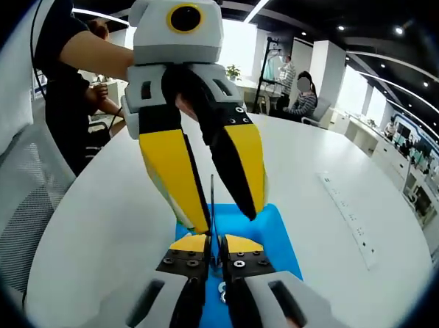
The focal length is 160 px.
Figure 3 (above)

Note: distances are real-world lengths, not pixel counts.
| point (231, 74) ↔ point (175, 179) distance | 126in |
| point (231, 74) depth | 107in |
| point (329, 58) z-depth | 96in |
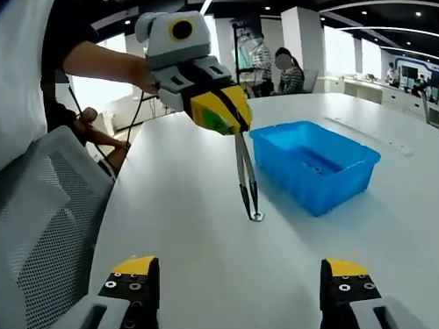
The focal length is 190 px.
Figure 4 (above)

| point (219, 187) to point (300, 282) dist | 7in |
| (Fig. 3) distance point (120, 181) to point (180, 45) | 10in |
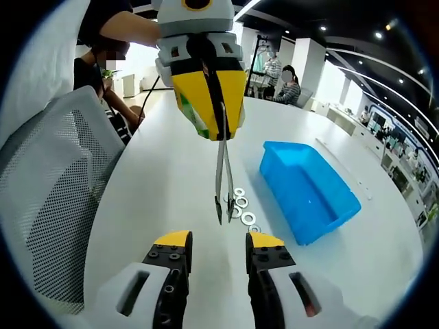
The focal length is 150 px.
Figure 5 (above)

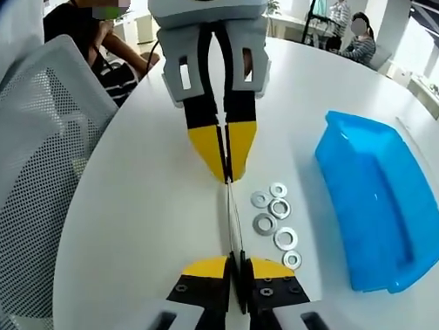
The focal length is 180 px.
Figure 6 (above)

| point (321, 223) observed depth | 5in |
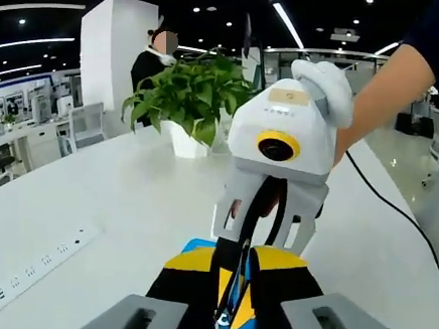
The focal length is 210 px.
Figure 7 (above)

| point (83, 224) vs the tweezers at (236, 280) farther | point (83, 224) |
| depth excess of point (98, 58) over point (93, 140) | 18in |
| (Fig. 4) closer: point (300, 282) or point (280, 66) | point (300, 282) |
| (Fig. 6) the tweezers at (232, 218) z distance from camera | 5in |
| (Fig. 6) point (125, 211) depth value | 6in |
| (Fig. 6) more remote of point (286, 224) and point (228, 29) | point (286, 224) |
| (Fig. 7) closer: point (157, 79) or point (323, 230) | point (323, 230) |
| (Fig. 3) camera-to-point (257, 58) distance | 131in |
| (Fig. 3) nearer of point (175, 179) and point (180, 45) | point (175, 179) |
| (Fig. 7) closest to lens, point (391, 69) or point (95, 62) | point (391, 69) |
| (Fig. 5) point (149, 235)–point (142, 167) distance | 5in |
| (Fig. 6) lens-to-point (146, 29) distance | 111in |
